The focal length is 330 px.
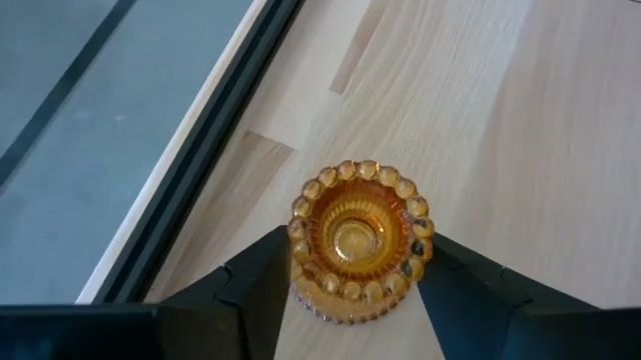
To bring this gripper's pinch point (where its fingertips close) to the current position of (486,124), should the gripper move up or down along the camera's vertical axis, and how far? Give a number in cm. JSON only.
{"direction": "up", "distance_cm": 5.4}

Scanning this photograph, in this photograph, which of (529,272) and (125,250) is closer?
(529,272)

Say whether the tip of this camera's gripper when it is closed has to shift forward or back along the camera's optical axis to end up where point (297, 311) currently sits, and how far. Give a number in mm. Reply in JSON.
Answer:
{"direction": "forward", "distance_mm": 57}

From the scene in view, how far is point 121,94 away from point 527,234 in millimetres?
1440

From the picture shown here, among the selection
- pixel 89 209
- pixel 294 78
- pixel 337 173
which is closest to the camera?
pixel 337 173

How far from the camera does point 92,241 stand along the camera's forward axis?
3.527 ft

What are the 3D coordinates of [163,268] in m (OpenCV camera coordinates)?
(-0.107, 0.057, 0.216)

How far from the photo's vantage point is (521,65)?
20.2 centimetres

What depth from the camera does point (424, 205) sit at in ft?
0.289

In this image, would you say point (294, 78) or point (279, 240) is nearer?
point (279, 240)

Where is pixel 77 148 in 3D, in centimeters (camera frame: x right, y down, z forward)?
(-90.7, -12.9, 118.4)

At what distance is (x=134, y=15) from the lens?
1355mm

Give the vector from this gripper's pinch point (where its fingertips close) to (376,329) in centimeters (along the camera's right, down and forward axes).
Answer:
(1.6, 5.5, 5.3)

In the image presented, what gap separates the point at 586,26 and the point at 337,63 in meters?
0.168

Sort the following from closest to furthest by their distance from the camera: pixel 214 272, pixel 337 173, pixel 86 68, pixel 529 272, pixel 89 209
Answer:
1. pixel 214 272
2. pixel 337 173
3. pixel 529 272
4. pixel 89 209
5. pixel 86 68

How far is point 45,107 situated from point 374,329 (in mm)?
1588

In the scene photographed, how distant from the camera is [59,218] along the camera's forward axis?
1.107 metres

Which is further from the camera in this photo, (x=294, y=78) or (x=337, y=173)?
(x=294, y=78)

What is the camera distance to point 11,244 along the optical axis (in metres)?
1.087

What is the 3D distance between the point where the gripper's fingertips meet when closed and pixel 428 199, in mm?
86

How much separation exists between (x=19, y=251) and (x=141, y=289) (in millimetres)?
1264

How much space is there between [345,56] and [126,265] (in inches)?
8.58

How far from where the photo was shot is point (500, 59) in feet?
0.669

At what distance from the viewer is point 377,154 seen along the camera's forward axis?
189 millimetres

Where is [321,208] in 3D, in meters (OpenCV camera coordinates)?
(-0.001, 0.007, 0.093)

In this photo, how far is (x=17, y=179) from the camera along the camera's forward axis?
1.159 metres

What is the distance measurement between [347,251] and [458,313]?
0.105 ft
